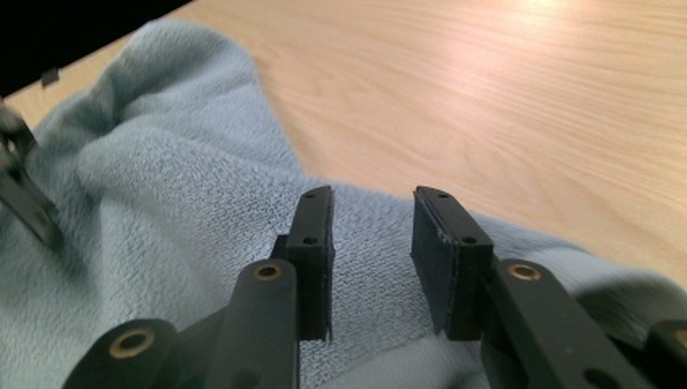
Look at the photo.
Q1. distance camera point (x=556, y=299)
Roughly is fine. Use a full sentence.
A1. Point (x=556, y=299) is at a depth of 0.06 m.

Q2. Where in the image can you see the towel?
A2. (x=162, y=195)

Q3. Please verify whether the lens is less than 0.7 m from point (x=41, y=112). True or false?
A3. True

